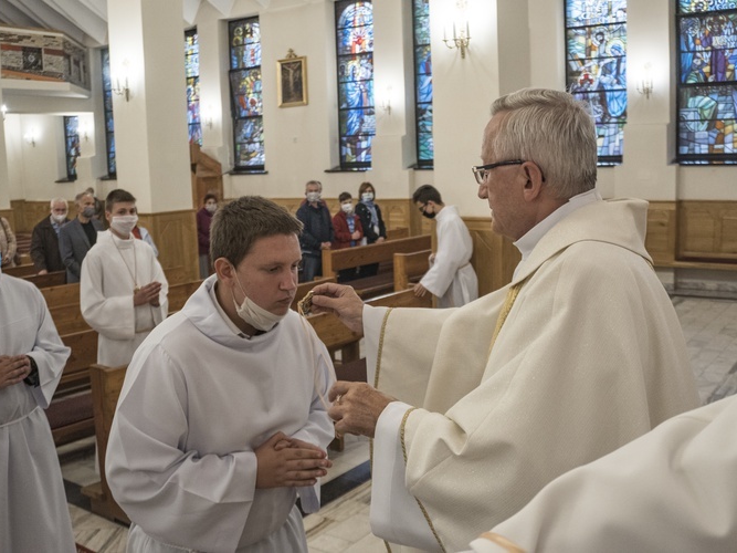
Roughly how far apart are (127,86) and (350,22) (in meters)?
6.67

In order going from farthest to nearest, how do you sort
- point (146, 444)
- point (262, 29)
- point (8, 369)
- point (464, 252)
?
point (262, 29) → point (464, 252) → point (8, 369) → point (146, 444)

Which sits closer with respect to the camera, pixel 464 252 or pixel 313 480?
pixel 313 480

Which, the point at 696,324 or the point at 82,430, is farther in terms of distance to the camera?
the point at 696,324

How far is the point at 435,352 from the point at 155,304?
3.65 m

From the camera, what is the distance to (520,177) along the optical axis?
7.25 feet

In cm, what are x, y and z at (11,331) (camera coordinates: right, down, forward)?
(-154, 24, 356)

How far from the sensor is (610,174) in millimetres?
13226

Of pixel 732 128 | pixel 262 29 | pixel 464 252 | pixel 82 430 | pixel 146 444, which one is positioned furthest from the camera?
pixel 262 29

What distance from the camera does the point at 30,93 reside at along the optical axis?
61.1 feet

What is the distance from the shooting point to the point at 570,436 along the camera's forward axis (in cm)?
182

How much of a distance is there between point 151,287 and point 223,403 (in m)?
3.32

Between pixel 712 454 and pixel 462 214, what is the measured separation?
8138mm

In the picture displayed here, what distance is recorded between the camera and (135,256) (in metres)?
5.79

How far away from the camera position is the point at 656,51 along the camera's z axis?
12.3m

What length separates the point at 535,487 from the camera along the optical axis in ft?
5.77

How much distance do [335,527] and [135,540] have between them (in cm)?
222

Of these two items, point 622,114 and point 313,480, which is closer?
point 313,480

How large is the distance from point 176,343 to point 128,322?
327 cm

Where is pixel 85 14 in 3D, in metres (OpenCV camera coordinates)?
(-6.91, -6.38, 20.07)

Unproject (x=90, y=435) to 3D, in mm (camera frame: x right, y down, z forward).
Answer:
(-1935, 1102, 5711)

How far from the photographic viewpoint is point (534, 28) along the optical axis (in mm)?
13749

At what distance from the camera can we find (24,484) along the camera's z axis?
11.7 feet
